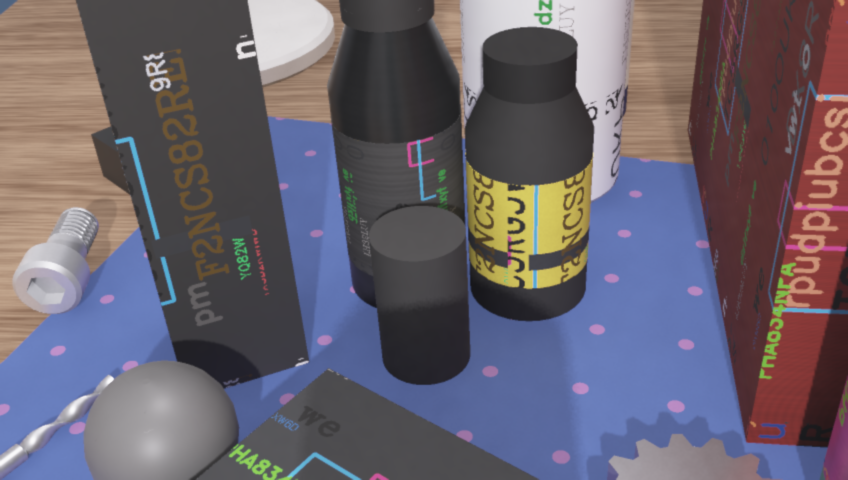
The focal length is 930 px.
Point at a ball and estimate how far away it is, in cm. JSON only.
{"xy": [159, 424], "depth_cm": 24.8}
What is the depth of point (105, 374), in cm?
32.2
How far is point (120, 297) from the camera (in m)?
0.358
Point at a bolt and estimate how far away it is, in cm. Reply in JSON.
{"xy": [58, 265], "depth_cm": 33.8}
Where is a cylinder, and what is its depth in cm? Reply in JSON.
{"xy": [421, 293], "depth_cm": 28.7}
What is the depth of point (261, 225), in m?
0.284
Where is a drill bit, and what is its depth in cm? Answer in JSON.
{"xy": [48, 431], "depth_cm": 29.5}
